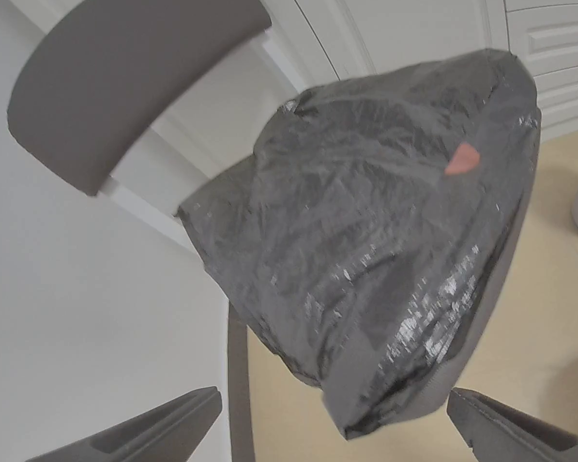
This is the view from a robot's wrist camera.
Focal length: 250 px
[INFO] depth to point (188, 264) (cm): 76.3
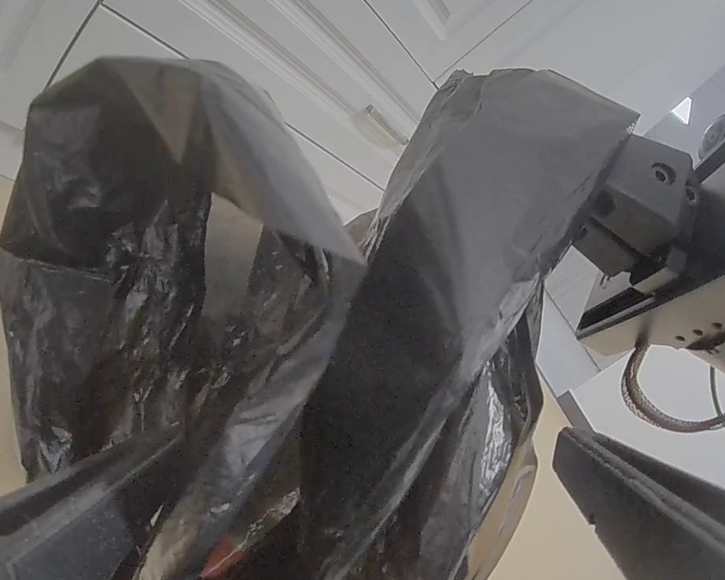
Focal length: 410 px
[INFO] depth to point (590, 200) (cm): 8.6
